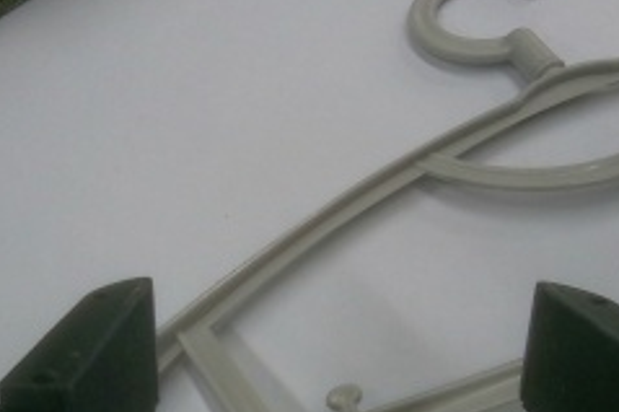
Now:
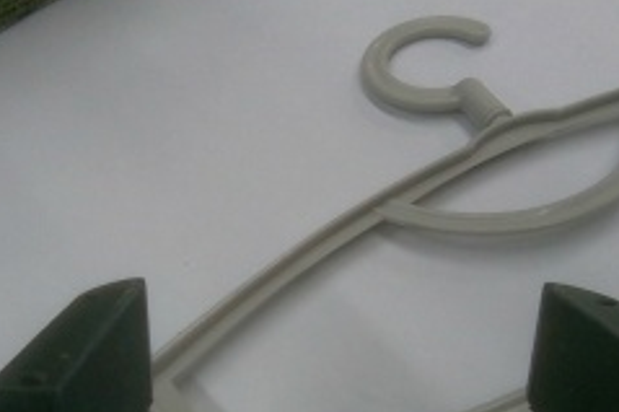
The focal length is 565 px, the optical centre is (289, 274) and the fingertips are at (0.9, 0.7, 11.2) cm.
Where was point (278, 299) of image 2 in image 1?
[316, 252]
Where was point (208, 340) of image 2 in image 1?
[245, 290]
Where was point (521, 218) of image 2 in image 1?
[569, 174]
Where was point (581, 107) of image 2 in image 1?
out of view
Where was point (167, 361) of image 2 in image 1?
[202, 310]
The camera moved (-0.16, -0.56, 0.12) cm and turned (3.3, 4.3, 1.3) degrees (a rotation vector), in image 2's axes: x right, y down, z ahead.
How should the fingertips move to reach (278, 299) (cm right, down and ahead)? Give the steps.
Match in image 1: (316, 252)
Lens distortion: small
With the camera's turn undone = (316, 252) rotated by (-3.3, -4.3, -1.3) degrees = (273, 284)
Disparity in y = 284 − 299 = -15 px
Pixels from centre = 284 − 274 = 10 px
Depth = (focal length × move down − pixels from centre × move ahead) ÷ disparity = (565 × (-0.56) − 10 × 0.12) ÷ (-15) = (-316.4 − 1.2) ÷ (-15) = -317.6 ÷ (-15) = 21.2 cm
Right of the camera = (x − centre x) × depth ÷ focal length = (278 − 289) × 21.2 ÷ 565 = -0.4 cm
Down from the camera = (y − centre y) × depth ÷ focal length = (299 − 274) × 21.2 ÷ 565 = 0.9 cm
Offset = (right, down, depth) − fingertips = (-0.4, 0.9, 21.2) − (0.9, 0.7, 11.2) = (-1.3, 0.2, 10.0) cm
Between the fingers? no
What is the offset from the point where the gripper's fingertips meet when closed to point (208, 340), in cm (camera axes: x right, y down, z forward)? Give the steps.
Match in image 1: (245, 290)
Lens distortion: small
With the camera's turn undone = (245, 290) rotated by (-3.3, -4.3, -1.3) degrees = (203, 324)
Disparity in y = 324 − 340 = -16 px
Pixels from centre = 324 − 274 = 50 px
Depth = (focal length × move down − pixels from centre × move ahead) ÷ disparity = (565 × (-0.56) − 50 × 0.12) ÷ (-16) = (-316.4 − 6) ÷ (-16) = -322.4 ÷ (-16) = 20.1 cm
Right of the camera = (x − centre x) × depth ÷ focal length = (208 − 289) × 20.1 ÷ 565 = -2.9 cm
Down from the camera = (y − centre y) × depth ÷ focal length = (340 − 274) × 20.1 ÷ 565 = 2.3 cm
Offset = (right, down, depth) − fingertips = (-2.9, 2.3, 20.1) − (0.9, 0.7, 11.2) = (-3.8, 1.6, 8.9) cm
Between the fingers? no
